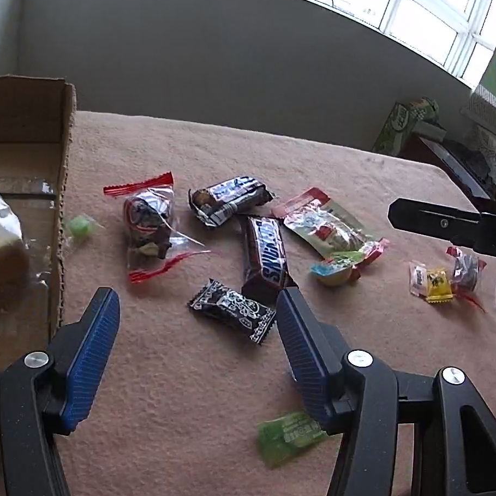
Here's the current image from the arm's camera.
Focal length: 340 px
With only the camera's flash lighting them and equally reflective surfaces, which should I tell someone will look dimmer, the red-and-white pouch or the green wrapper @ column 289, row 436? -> The red-and-white pouch.
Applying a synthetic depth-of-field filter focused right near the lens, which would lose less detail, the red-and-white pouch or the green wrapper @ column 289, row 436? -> The green wrapper.
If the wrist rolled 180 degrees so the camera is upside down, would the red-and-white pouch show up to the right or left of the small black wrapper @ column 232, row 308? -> Left.
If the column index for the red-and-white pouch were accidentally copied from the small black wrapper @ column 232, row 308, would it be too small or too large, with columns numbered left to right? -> Too small.
